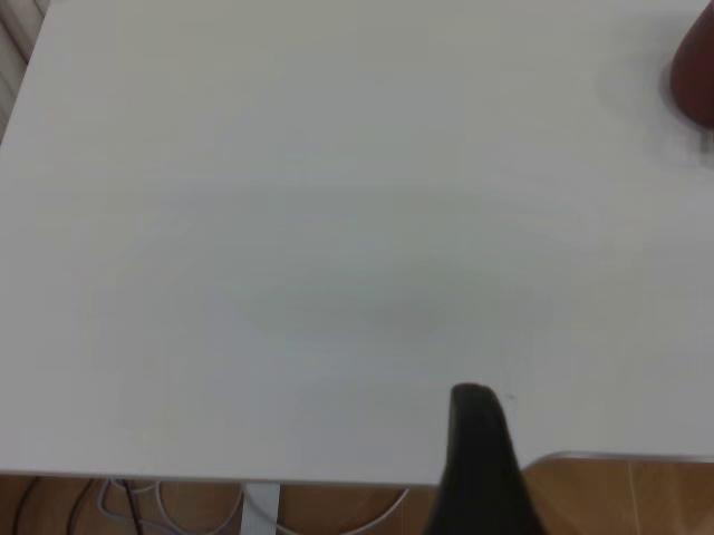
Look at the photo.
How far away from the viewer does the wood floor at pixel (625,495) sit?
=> 0.991 metres
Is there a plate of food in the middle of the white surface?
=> No, there isn't
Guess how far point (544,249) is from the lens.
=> 0.512 metres
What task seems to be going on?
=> The gripper is over a mostly bare white table, but the exact task isn't clear from this photo.
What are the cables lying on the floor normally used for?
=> Carrying power or data
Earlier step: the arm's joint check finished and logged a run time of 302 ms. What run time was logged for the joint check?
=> 302 ms
